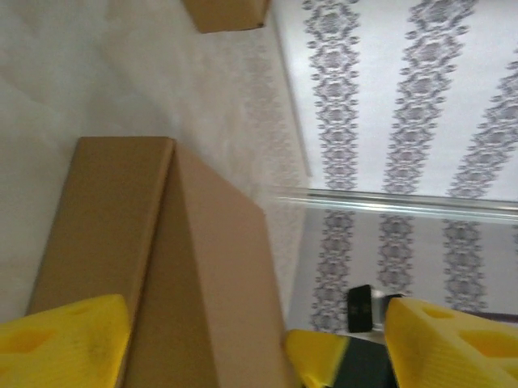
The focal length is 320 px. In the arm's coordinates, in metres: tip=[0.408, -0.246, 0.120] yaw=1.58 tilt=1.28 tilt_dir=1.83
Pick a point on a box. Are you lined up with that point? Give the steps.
Box: pixel (162, 267)
Where the gripper would land if lowered straight down: (8, 267)
Error right in the image ≈ 0.021 m
Error up in the image ≈ -0.001 m
Image right, in the arm's axes = (cos(yaw), sin(yaw)) = (cos(1.58), sin(1.58)) = (-0.009, 1.000)
Image up, in the arm's axes = (-sin(yaw), cos(yaw)) = (-1.000, -0.009)
Move = error right × image right + error up × image up = 0.021 × (-0.009, 1.000) + (-0.001) × (-1.000, -0.009) = (0.001, 0.021) m
Goal = tip + move = (0.408, -0.246) + (0.001, 0.021) = (0.409, -0.225) m
Distance to move = √(0.001² + 0.021²) = 0.021 m
Lined up (within 0.02 m)? 0.021 ≥ 0.02, so no
